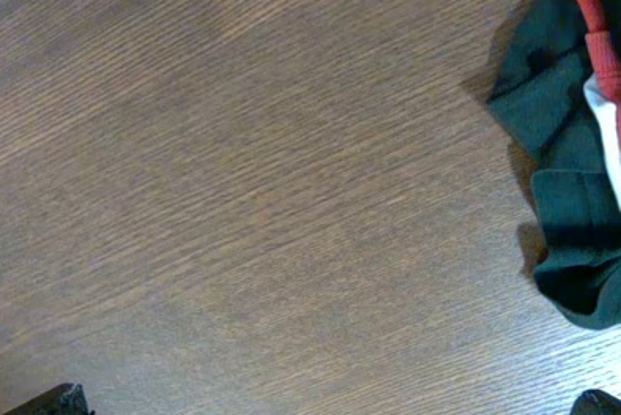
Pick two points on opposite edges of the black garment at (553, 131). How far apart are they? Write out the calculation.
Real size ≈ 14.5 cm
Edge pixels: (525, 19), (603, 325)
Apparent size = √((603 - 525)² + (325 - 19)²) = 316 px
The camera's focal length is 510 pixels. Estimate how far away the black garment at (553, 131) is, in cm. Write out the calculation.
Depth = focal length × real size / apparent size = 510 × 14.5 / 316 = 23.4 cm
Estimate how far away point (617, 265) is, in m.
0.23
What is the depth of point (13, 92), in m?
0.27
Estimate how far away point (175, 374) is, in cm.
28.6
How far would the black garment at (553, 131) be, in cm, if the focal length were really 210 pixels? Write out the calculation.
Depth = focal length × real size / apparent size = 210 × 14.5 / 316 = 9.6 cm
